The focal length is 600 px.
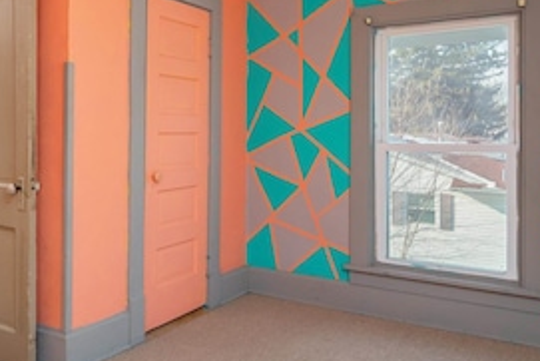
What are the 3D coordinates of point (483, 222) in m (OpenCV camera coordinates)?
(1.28, 0.26, 3.80)

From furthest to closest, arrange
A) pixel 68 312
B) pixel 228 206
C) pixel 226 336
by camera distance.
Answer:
pixel 228 206
pixel 226 336
pixel 68 312

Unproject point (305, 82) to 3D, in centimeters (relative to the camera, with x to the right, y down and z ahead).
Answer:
(23, -68, 420)

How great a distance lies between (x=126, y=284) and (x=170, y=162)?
2.63ft

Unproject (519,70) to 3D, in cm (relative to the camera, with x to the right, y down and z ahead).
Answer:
(141, -63, 360)

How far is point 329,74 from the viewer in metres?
4.11

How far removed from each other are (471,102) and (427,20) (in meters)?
0.57

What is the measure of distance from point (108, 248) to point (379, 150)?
1.90 meters

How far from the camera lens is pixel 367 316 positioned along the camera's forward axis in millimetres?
3988

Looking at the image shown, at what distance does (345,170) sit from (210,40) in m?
1.25

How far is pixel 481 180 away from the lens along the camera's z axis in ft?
12.4

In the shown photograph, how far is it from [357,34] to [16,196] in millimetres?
2379

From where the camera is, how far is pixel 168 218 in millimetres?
3631

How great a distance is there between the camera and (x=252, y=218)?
175 inches

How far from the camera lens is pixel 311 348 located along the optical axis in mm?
3361

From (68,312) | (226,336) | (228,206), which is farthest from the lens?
(228,206)

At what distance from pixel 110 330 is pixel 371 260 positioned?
179 centimetres

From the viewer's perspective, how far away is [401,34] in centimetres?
394

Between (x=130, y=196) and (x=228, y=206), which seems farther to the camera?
(x=228, y=206)

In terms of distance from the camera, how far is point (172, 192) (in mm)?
3662

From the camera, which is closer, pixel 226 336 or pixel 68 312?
pixel 68 312

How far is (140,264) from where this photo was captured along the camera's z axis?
3350 mm

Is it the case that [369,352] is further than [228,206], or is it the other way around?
[228,206]
